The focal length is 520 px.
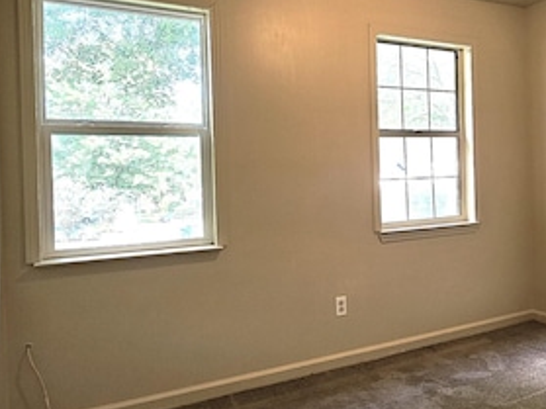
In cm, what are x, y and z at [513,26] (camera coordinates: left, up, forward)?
(-190, 142, 374)

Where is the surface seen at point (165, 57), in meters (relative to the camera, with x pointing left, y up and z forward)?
(0.55, 0.81, 3.01)

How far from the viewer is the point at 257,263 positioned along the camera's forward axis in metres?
3.16

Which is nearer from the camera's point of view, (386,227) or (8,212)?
(8,212)

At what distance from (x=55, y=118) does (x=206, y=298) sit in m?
1.19

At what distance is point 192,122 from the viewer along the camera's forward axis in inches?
120

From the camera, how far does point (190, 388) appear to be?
3.05 metres

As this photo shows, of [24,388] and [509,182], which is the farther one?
[509,182]

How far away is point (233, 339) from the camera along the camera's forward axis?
3.12 m

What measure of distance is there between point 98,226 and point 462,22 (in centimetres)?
276

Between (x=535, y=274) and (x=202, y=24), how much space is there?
10.0ft

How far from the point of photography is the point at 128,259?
2920 mm

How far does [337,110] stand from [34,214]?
5.58 ft

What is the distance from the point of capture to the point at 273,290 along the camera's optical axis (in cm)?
320

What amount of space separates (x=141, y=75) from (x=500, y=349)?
2.79 meters

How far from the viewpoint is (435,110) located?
3.66 m

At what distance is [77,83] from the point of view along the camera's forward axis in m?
2.89

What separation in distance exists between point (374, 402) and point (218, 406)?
83 centimetres

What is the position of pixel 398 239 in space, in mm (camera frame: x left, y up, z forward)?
(-872, -234, 3477)

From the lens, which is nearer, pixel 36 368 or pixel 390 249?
pixel 36 368

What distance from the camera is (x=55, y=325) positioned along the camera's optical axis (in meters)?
2.85
